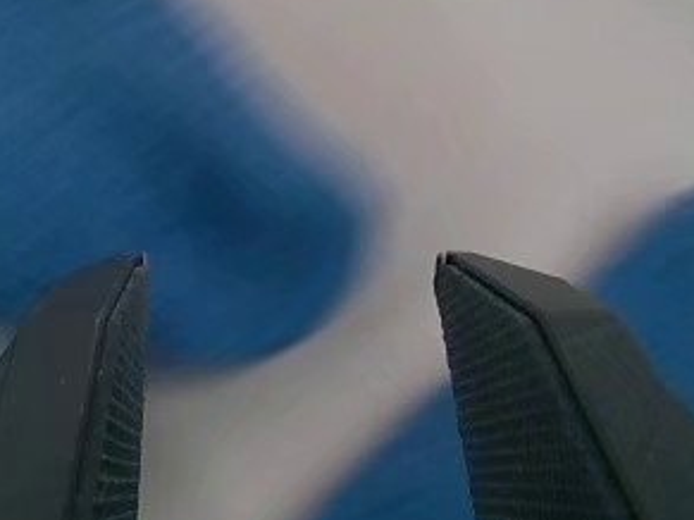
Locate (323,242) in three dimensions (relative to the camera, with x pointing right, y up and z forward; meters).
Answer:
(-0.004, 0.003, 0.162)

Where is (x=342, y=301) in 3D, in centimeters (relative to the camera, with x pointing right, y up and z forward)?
(-0.1, -0.7, 17.3)

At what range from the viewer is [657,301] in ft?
0.629

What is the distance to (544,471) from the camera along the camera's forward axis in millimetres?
78

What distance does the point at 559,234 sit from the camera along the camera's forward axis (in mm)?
200

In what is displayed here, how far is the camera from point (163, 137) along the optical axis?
147mm

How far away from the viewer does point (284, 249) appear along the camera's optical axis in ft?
0.521

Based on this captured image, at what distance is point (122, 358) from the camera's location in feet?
0.280

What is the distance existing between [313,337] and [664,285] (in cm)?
7.2

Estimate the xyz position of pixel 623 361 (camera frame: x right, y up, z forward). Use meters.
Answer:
(0.022, -0.008, 0.079)

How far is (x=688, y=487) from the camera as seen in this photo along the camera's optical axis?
0.224 ft

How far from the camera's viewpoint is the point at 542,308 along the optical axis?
0.278ft

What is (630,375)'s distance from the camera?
78mm
